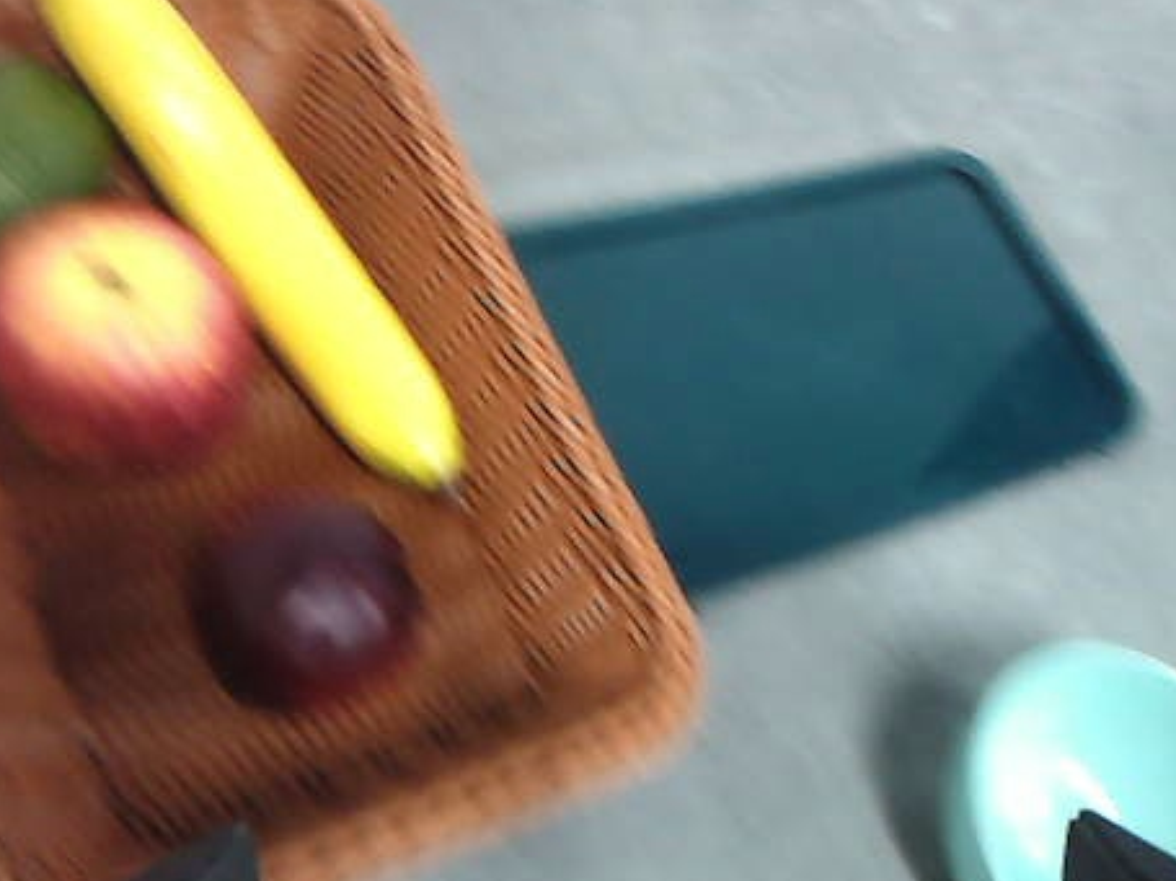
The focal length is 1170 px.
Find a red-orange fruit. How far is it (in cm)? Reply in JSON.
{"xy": [107, 334], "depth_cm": 31.2}
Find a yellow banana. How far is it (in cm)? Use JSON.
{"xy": [246, 207], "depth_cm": 36.4}
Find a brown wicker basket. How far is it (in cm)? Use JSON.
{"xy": [598, 572], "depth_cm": 35.8}
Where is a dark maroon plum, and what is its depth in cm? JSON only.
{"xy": [306, 603], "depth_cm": 30.4}
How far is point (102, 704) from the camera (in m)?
0.338
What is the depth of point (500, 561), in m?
0.388
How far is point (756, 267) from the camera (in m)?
0.494
